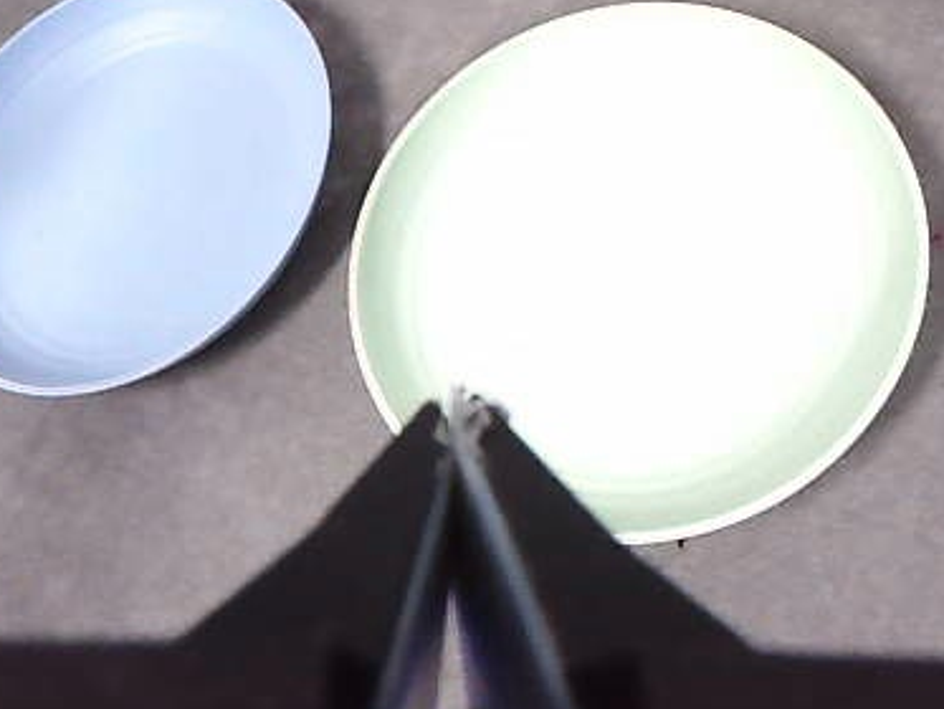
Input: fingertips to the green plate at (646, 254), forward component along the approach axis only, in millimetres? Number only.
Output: 267
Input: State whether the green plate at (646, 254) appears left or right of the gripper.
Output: right
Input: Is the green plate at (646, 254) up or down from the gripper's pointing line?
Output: down
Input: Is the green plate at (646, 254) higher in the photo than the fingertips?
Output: yes
